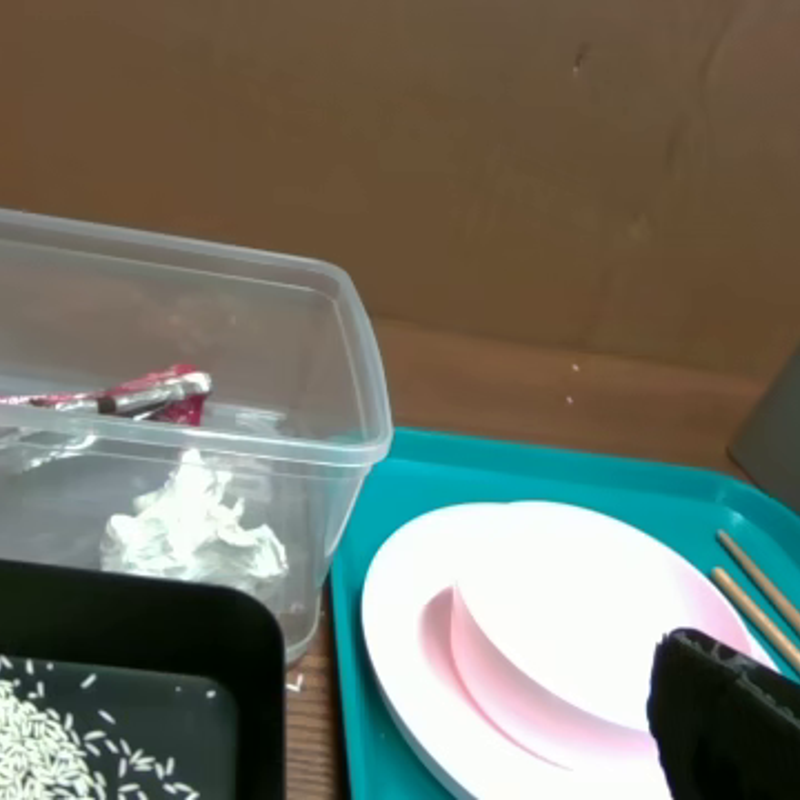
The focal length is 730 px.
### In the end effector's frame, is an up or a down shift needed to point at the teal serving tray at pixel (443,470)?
To aim directly at the teal serving tray at pixel (443,470), the end effector must shift, in its own frame, down.

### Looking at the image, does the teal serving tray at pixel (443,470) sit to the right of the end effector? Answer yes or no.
Yes

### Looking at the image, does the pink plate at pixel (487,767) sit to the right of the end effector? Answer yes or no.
Yes

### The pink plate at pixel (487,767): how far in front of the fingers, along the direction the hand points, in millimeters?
The pink plate at pixel (487,767) is 105 millimeters ahead.

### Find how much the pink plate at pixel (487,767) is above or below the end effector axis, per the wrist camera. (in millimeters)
Offset is 162 millimeters down.

